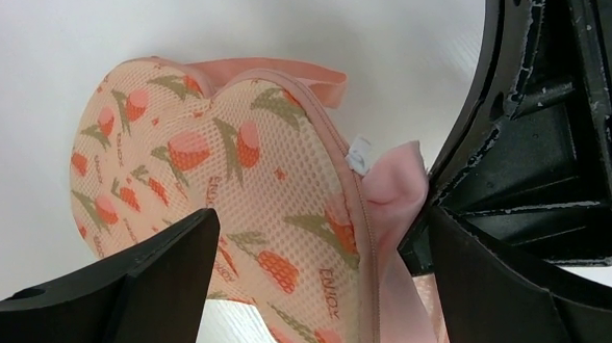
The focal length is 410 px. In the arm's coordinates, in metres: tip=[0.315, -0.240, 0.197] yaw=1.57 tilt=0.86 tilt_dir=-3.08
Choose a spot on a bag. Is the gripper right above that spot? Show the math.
Bag: at (230, 136)
Where the gripper would land: (320, 218)
Gap right in the picture ≈ -0.042 m
Gap up in the picture ≈ 0.032 m
Picture right, in the arm's axes = (cos(yaw), sin(yaw)) = (cos(1.57), sin(1.57)) = (0.001, 1.000)
Picture up, in the arm's axes = (-sin(yaw), cos(yaw)) = (-1.000, 0.001)
Move = gap right · picture right + gap up · picture up = -0.042 · (0.001, 1.000) + 0.032 · (-1.000, 0.001) = (-0.032, -0.042) m
Goal = tip + move = (0.315, -0.240) + (-0.032, -0.042) = (0.283, -0.282) m
Distance to move = √((-0.032)² + (-0.042)²) = 0.053 m
Lined up (within 0.02 m)? 0.053 ≥ 0.02, so no
